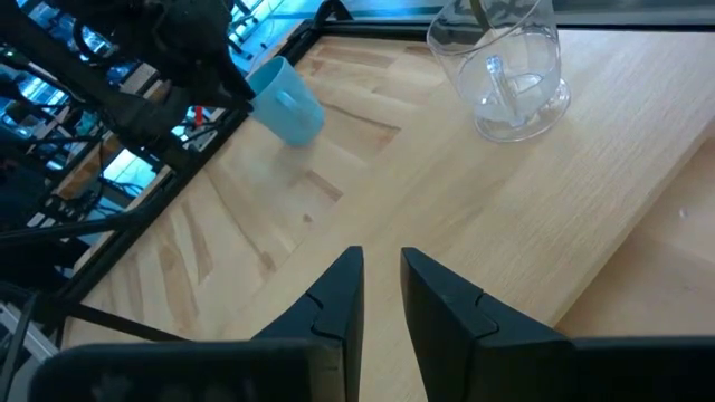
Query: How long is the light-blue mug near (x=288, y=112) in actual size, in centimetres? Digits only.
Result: 12.4
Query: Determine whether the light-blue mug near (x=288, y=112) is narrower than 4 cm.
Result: No.
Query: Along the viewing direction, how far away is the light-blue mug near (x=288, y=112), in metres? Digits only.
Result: 0.472
